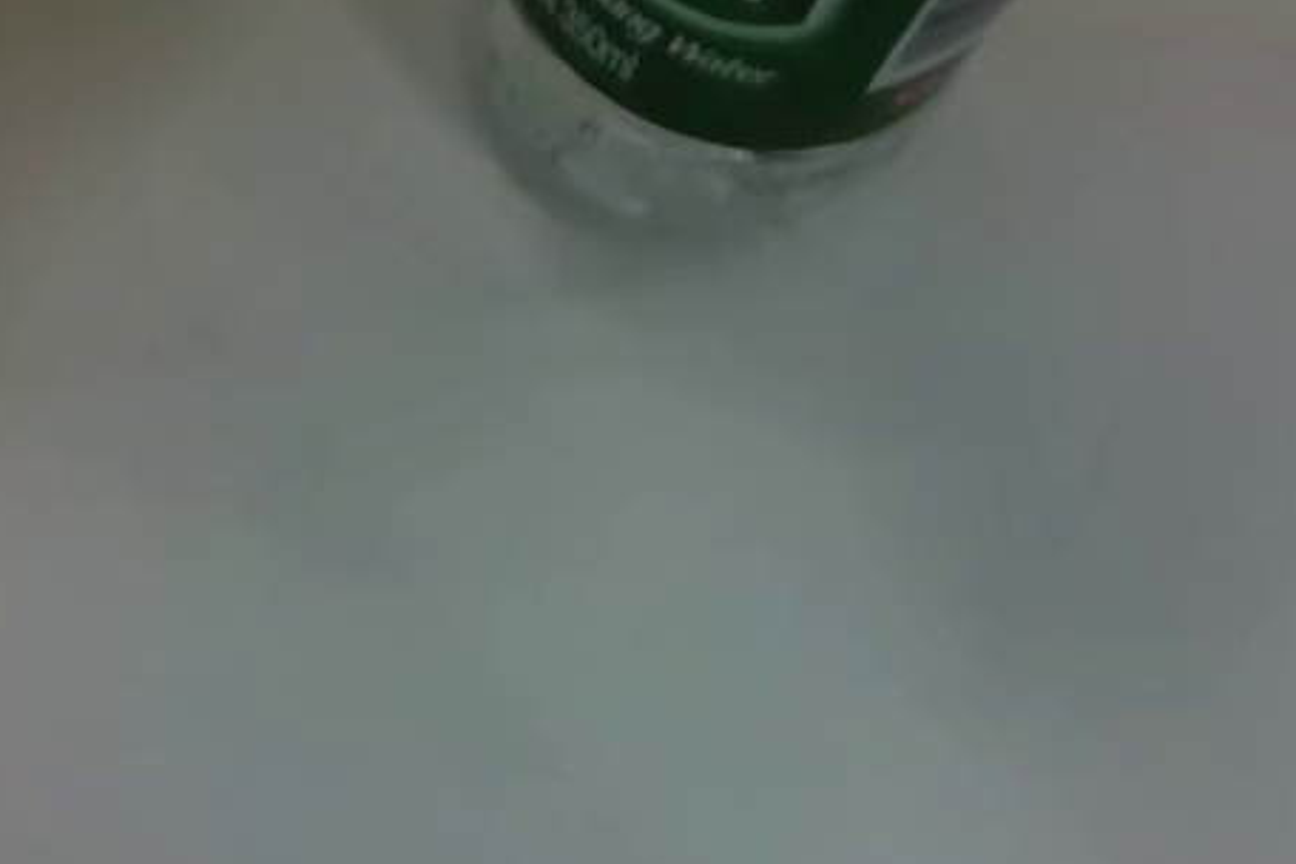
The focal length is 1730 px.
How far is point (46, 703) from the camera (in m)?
0.199
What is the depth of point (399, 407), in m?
0.211
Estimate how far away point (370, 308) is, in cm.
21.3
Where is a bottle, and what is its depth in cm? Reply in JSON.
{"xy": [675, 106], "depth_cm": 18.3}
